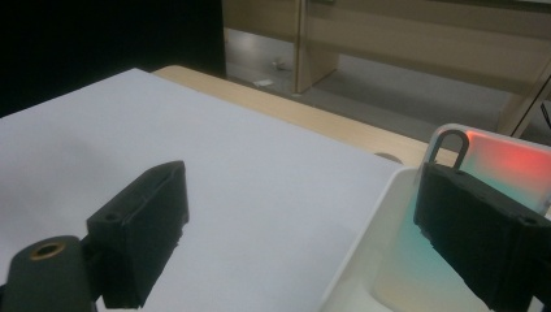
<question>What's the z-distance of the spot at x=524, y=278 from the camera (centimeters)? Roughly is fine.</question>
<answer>7</answer>
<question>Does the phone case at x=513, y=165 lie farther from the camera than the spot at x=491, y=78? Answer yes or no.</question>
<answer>No</answer>
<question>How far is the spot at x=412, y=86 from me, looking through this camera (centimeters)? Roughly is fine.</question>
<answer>205</answer>
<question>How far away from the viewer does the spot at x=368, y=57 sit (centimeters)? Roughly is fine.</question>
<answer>157</answer>
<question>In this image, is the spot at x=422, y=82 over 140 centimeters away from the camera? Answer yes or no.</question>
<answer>Yes</answer>
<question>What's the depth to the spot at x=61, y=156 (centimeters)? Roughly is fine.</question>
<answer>38</answer>
